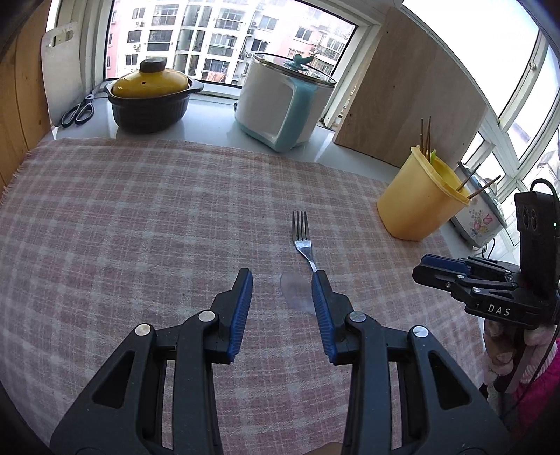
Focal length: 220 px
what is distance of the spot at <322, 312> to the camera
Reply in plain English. That's 8.6 centimeters.
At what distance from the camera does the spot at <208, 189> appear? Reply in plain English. It's about 27.1 centimeters away.
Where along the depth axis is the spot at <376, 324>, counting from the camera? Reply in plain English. It's 7.0 centimeters away.
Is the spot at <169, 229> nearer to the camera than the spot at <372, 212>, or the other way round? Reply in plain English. the spot at <169, 229>
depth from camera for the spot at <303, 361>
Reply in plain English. Roughly 17.9 centimeters.
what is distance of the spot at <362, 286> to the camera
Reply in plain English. Its depth is about 25.9 centimeters.
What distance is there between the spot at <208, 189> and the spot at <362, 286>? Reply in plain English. About 23.9 centimeters apart.
